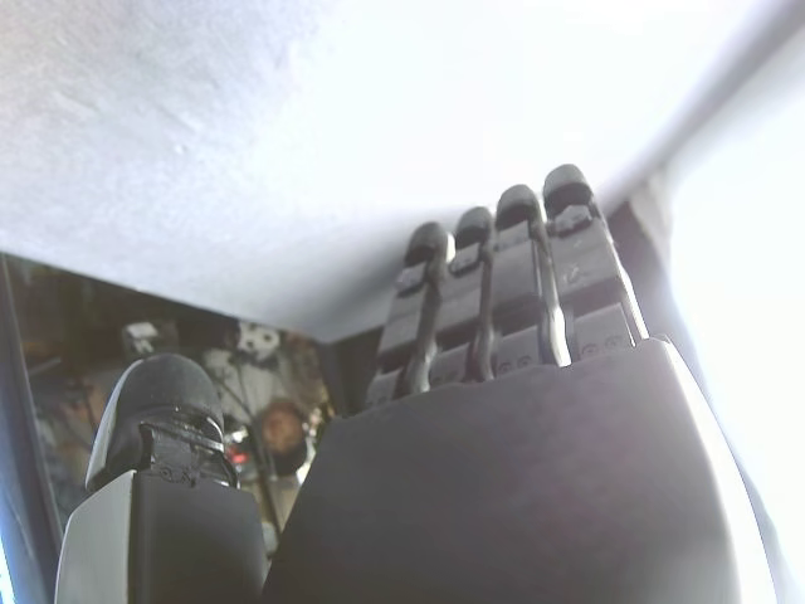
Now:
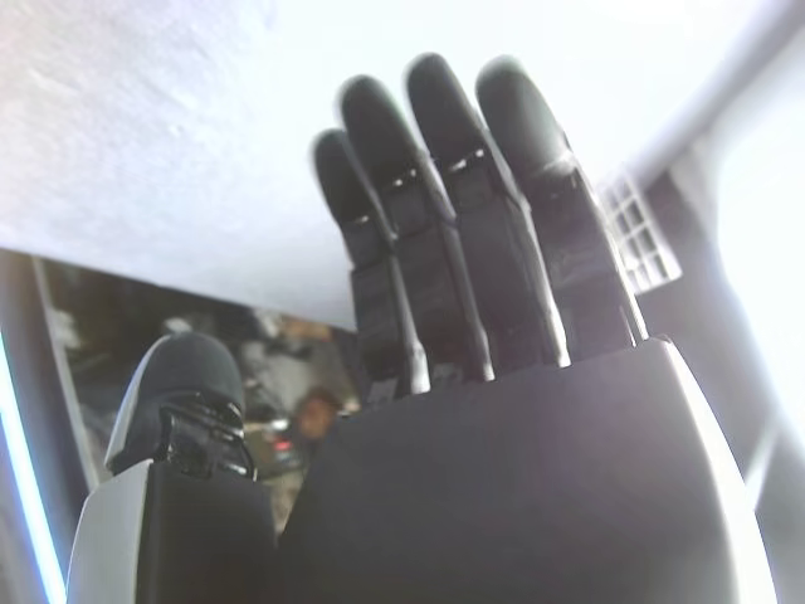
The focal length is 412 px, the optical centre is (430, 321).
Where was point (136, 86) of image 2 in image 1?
[150, 110]
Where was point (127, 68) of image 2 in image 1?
[144, 94]
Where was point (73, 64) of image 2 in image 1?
[95, 89]
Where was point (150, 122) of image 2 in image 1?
[157, 142]
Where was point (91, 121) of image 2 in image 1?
[102, 138]
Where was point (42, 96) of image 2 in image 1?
[60, 114]
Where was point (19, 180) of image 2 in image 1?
[23, 188]
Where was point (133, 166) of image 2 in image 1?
[135, 180]
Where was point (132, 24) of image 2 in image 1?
[155, 58]
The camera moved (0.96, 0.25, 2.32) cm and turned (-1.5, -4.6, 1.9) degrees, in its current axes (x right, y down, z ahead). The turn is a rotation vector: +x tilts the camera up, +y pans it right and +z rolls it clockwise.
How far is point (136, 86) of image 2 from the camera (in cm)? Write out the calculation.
In image 1: (150, 110)
Lens distortion: small
Without the rotation = (150, 110) rotated by (1.5, 4.6, -1.9) degrees = (186, 116)
Disparity in x = 186 - 136 = 50 px
Pixels from centre = 186 - 430 = -244 px
Depth = (focal length * move right - pixels from centre * move ahead) / disparity = (412 * 0.96 - (-244) * 2.32) / 50 = (395.52 - (-566.08)) / 50 = 961.6 / 50 = 19.2 cm
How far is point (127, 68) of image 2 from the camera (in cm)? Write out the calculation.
In image 1: (144, 94)
Lens distortion: small
Without the rotation = (144, 94) rotated by (1.5, 4.6, -1.9) degrees = (180, 101)
Disparity in x = 180 - 127 = 53 px
Pixels from centre = 180 - 430 = -250 px
Depth = (focal length * move right - pixels from centre * move ahead) / disparity = (412 * 0.96 - (-250) * 2.32) / 53 = (395.52 - (-580)) / 53 = 975.52 / 53 = 18.4 cm
